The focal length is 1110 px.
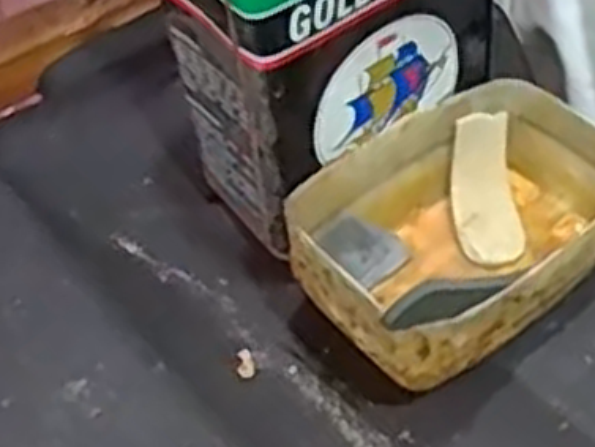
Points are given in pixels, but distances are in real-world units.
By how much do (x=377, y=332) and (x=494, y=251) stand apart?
110mm

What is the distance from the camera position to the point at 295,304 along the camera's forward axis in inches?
26.59

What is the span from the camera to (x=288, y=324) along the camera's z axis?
2.201 feet

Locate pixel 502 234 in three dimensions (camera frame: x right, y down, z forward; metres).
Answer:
(0.118, 0.006, 0.635)

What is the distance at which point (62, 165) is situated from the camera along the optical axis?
736 mm

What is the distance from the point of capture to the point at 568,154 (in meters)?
0.635

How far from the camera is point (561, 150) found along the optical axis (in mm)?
639

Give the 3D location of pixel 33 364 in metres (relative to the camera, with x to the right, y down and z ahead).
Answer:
(-0.142, 0.075, 0.617)

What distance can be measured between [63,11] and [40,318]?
268mm

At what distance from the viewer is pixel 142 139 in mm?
750

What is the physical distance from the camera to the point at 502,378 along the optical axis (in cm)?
59.3

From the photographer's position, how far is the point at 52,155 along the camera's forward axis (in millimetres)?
739

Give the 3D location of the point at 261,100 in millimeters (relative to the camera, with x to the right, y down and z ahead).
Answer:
(-18, -63, 565)

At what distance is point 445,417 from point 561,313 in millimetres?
86

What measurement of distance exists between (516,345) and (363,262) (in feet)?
0.316

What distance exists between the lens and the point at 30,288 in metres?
0.658
